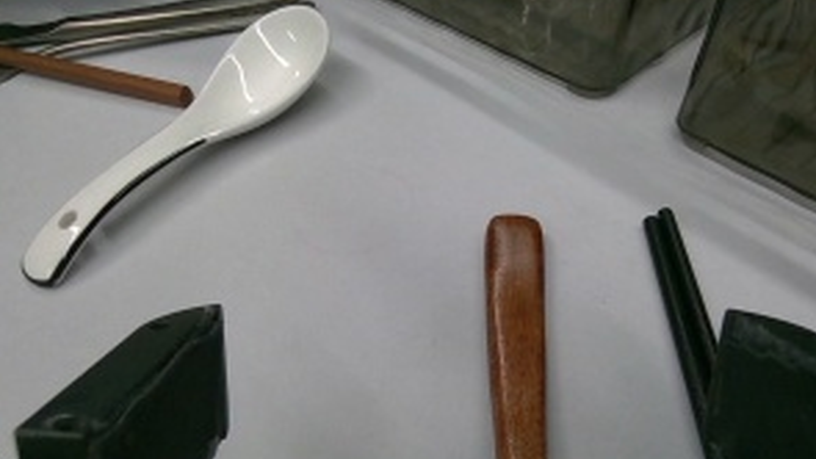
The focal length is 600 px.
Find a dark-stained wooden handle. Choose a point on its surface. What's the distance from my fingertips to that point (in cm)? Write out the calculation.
Where the fingertips would meet: at (453, 337), depth ≈ 11.2 cm
Dark-stained wooden handle: at (513, 374), depth ≈ 14.0 cm
Ahead = object depth - fingertip depth = 14.0 - 11.2 = 2.8 cm
Right of the fingertips ≈ 1.6 cm
Down from the fingertips ≈ 1.1 cm
Straight-line distance = sqrt(ahead^2 + right^2 + down^2) = sqrt(2.8^2 + 1.6^2 + 1.1^2) = 3.4 cm
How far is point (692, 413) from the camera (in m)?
0.14
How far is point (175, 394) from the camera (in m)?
0.07
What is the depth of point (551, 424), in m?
0.14
